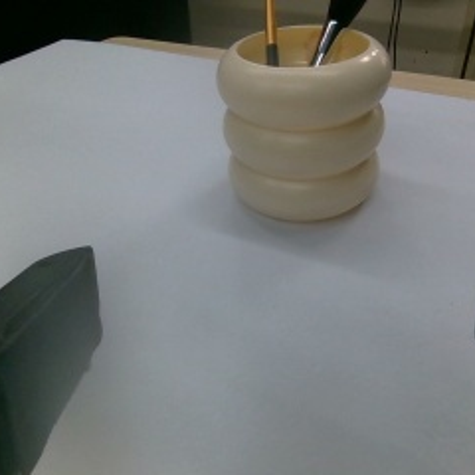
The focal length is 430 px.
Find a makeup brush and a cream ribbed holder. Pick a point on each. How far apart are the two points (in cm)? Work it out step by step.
Makeup brush: pixel (333, 24), depth ≈ 26.5 cm
Cream ribbed holder: pixel (305, 119), depth ≈ 22.7 cm
Offset in the image plane ≈ 7.3 cm
Depth offset = 26.5 - 22.7 = 3.8 cm
Distance = √(offset in the image plane² + depth offset²) = √(7.3² + 3.8²) = 8.2 cm
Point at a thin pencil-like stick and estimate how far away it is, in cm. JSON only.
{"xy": [274, 54], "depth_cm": 26.8}
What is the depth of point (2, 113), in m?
0.459
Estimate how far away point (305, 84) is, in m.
0.219
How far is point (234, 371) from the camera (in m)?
0.201
